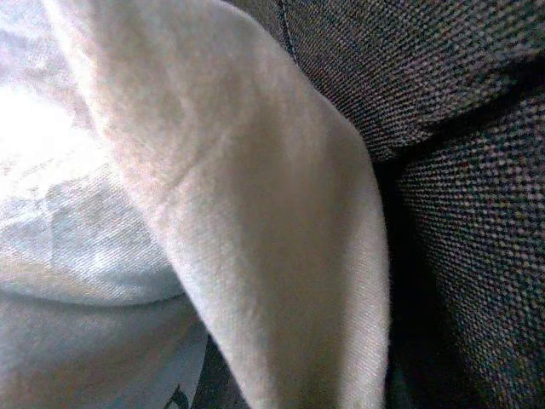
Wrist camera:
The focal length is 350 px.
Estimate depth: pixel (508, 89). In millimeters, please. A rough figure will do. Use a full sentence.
The estimated depth of pixel (508, 89) from the camera is 50 millimeters.

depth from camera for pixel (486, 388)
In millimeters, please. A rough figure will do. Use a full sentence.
The camera sees pixel (486, 388) at a depth of 59 millimeters.

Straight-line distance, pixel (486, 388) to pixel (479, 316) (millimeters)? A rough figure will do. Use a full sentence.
Pixel (486, 388) and pixel (479, 316) sit about 12 millimeters from each other.

